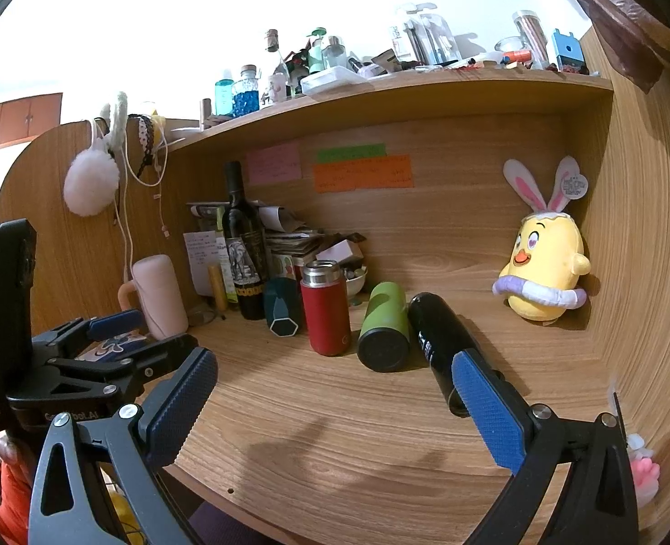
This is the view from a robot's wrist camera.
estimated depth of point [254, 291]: 20 inches.
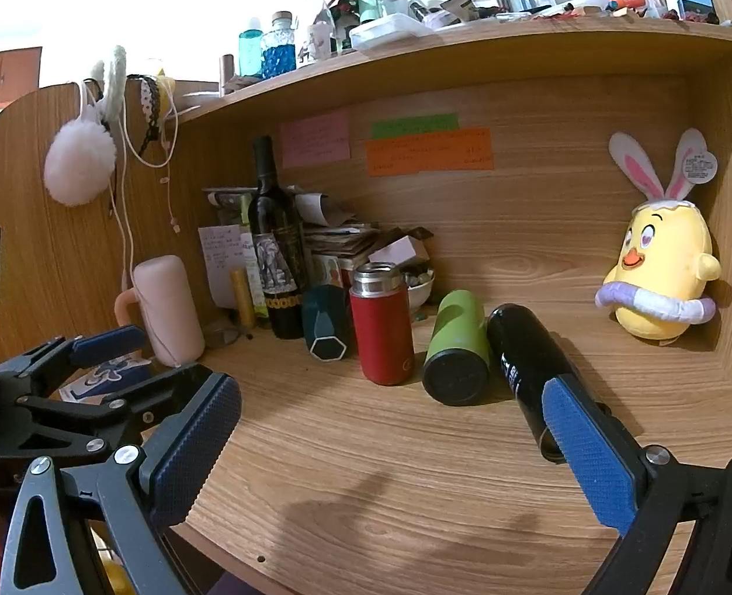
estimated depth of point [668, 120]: 13 inches.
